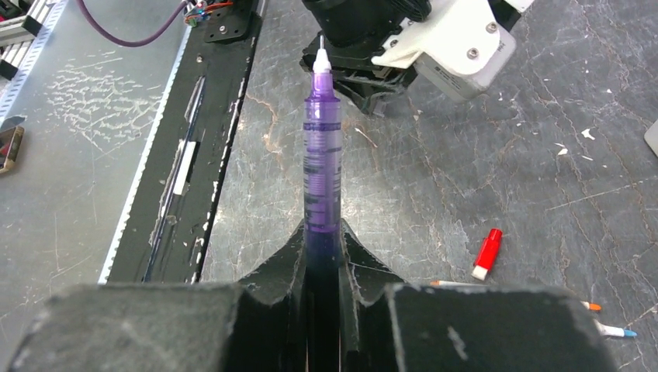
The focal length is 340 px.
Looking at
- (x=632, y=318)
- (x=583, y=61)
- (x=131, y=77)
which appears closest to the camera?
(x=632, y=318)

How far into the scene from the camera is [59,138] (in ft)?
1.631

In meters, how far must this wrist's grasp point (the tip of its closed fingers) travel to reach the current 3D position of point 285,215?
0.192

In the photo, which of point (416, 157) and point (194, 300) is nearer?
point (194, 300)

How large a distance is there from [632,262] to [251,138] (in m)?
0.359

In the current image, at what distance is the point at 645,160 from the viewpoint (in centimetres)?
25.9

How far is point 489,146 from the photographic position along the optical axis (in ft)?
0.985

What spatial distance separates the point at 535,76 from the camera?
0.312m

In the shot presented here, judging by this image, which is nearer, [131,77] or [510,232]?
[510,232]

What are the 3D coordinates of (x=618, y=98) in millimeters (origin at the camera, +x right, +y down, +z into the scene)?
(248, -76, 282)

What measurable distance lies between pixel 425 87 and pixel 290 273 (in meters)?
0.307

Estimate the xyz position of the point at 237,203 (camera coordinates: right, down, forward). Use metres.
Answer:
(-0.096, 0.018, 0.359)

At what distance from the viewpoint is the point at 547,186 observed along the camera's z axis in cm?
27.3

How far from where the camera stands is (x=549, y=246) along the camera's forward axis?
0.841 feet

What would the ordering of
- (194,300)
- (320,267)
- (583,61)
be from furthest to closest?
(583,61) > (320,267) > (194,300)

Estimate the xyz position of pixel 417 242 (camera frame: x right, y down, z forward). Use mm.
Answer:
(78, 47, 287)

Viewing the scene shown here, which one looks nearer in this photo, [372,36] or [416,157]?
[372,36]

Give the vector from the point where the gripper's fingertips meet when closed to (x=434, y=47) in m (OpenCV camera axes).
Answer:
(0.061, -0.094, 0.035)

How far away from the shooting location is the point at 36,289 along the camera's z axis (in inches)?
15.62

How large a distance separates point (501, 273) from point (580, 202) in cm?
8.4

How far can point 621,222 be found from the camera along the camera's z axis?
248 millimetres

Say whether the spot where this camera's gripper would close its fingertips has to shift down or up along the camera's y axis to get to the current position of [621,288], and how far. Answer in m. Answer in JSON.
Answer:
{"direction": "down", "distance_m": 0.055}

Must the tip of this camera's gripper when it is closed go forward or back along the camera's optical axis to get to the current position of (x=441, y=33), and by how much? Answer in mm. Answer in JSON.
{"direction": "forward", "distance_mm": 33}

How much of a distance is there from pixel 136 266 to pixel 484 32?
386 mm

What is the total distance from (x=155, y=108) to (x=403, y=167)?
348mm

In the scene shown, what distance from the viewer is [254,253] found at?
330mm

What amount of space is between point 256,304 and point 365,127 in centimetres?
32.5
